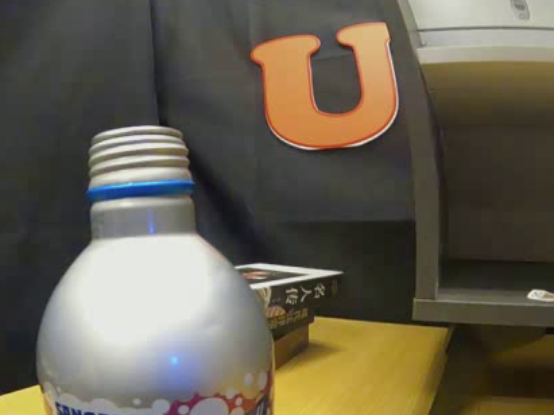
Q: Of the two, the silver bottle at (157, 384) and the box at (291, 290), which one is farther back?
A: The box.
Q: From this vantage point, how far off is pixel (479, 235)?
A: Approx. 511 millimeters.
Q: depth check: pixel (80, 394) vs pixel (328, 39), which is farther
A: Pixel (328, 39).
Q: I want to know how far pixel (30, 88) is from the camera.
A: Approx. 755 millimeters.
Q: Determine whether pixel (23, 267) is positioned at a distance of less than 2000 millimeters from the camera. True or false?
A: True.
